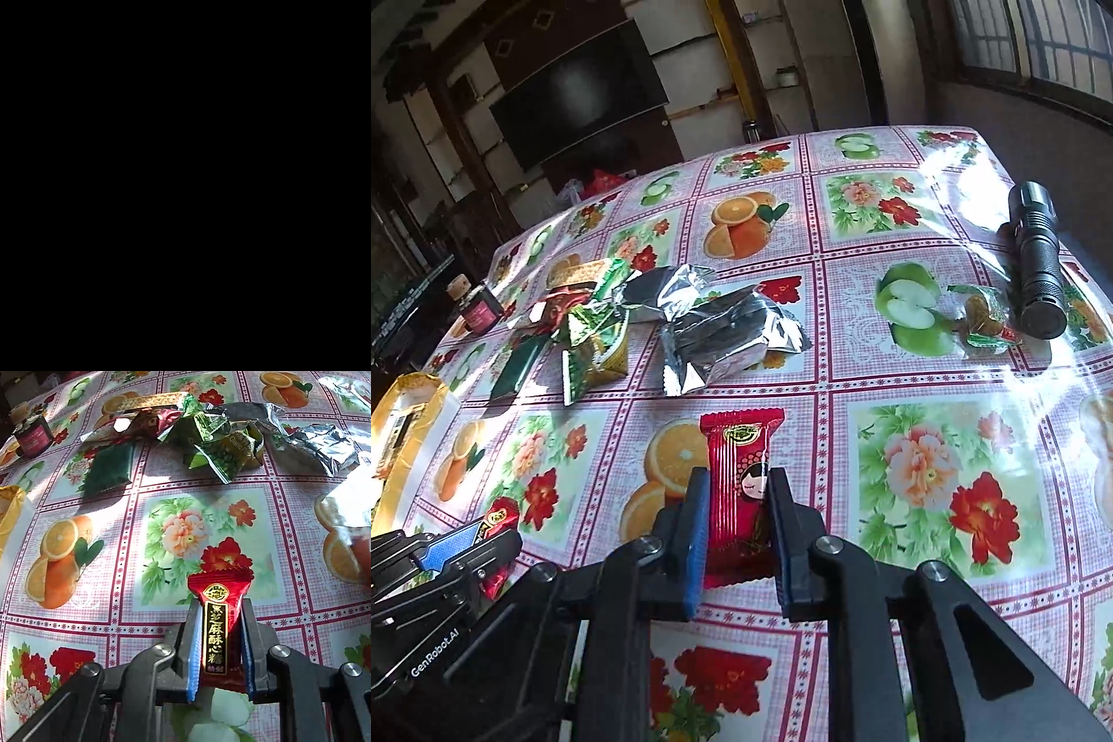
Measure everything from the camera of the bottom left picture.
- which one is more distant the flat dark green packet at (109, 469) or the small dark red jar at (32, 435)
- The small dark red jar.
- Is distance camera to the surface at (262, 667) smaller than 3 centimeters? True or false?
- False.
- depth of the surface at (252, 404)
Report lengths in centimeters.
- 22.0 centimeters.
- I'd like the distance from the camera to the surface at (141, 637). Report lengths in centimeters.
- 13.9 centimeters.
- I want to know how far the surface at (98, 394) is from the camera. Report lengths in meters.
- 0.326 meters.
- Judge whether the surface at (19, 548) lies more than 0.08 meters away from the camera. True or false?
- True.
